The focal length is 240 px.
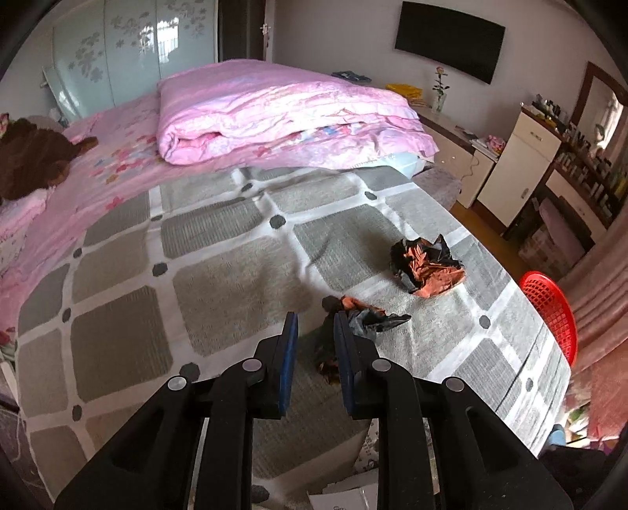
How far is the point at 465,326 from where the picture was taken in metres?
0.194

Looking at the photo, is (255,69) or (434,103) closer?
(255,69)

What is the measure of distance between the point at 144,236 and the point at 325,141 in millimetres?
595

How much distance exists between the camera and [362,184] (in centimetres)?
30.1

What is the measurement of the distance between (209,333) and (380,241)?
0.605ft

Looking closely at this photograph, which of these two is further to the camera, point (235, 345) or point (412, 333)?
point (412, 333)

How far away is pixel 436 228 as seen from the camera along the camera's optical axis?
0.272 meters

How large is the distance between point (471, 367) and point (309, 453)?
155 millimetres

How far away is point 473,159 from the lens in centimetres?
114.7

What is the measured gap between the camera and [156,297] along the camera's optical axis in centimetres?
17.7

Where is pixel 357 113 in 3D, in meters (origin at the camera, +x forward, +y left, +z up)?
(0.725, -0.153, 0.519)

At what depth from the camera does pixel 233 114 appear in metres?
0.551

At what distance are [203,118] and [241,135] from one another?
0.387ft

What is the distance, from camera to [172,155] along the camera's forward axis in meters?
0.487

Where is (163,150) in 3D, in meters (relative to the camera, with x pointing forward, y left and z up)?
(0.472, 0.375, 0.278)

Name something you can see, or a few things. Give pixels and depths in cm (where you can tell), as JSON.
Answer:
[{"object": "crumpled black-and-orange foil wrapper", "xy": [361, 317], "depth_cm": 15.5}, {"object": "red plastic mesh basket", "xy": [549, 310]}]

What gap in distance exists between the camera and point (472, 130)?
1302mm
